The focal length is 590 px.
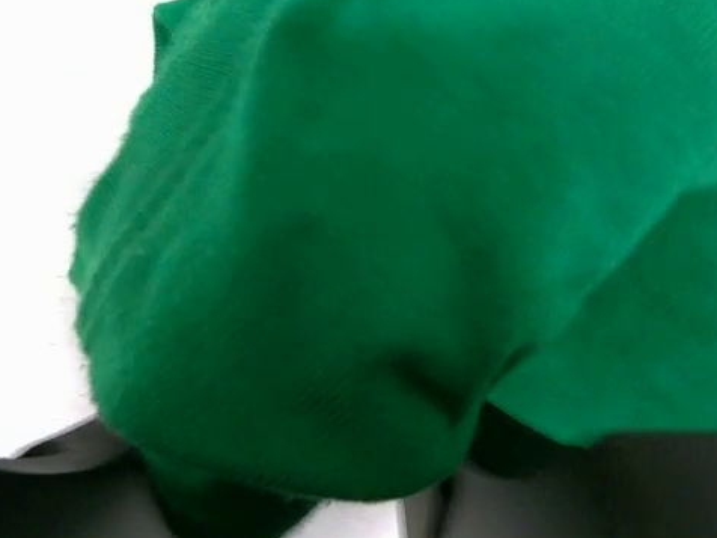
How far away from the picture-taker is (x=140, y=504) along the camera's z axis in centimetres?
7.7

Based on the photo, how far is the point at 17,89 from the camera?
0.122 metres

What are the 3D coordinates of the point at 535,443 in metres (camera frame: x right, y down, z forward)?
(0.023, 0.023, 0.077)

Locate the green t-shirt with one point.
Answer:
[368,210]

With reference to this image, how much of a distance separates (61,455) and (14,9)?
0.313 feet

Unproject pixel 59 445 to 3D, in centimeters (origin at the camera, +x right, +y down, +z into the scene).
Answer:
(-3.9, 2.3, 7.5)

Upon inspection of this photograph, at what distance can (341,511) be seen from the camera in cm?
17.3

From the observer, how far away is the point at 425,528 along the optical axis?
0.106m

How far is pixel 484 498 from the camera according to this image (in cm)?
6.2

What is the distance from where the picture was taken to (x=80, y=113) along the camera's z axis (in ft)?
0.411

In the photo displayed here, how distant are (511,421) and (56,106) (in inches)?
4.36

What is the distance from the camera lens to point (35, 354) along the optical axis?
0.142 metres

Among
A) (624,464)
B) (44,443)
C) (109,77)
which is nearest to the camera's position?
(624,464)

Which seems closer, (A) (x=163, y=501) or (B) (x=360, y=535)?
(A) (x=163, y=501)

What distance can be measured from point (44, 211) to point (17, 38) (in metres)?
0.037

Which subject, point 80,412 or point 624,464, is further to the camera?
point 80,412

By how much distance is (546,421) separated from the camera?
162 mm

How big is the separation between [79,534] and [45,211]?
0.305 ft
